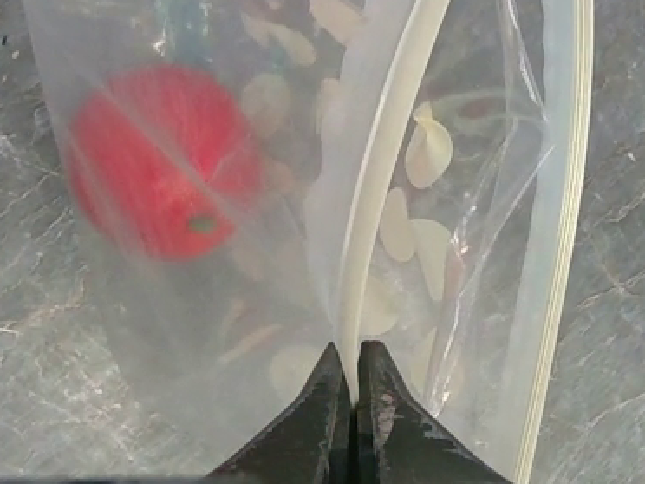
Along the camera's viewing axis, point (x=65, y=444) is 334 millimeters out.
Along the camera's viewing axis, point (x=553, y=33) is 370 millimeters out.
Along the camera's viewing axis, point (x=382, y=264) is 354 millimeters out.
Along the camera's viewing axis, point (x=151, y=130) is 322 millimeters out.
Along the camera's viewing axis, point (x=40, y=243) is 327 millimeters out.
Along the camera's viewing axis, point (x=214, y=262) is 333 millimeters out.
